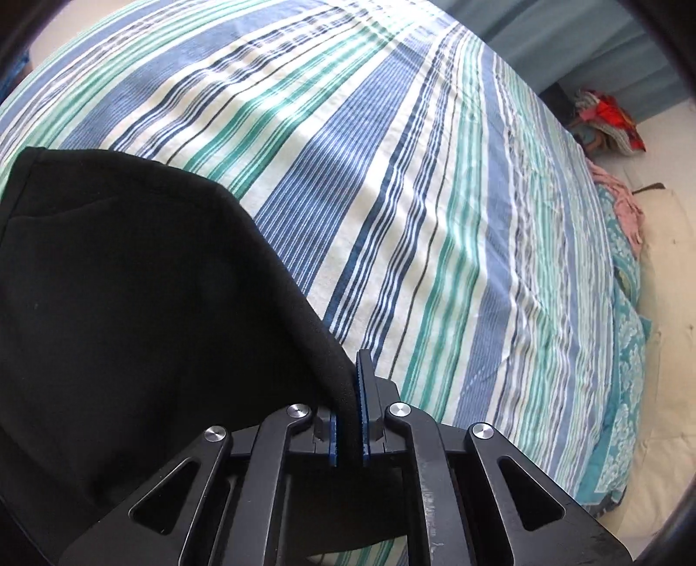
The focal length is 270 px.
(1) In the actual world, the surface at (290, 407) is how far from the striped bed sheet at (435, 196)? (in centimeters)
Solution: About 22.6 cm.
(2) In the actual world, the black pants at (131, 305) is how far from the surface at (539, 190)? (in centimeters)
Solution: About 61.0 cm.
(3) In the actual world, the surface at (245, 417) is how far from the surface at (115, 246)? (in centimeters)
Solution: About 12.1 cm.
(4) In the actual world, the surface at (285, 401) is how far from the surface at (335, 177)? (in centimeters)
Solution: About 15.6 cm.
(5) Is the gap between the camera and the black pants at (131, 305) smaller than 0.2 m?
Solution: Yes.
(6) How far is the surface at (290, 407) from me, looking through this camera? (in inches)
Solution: About 3.2 in.
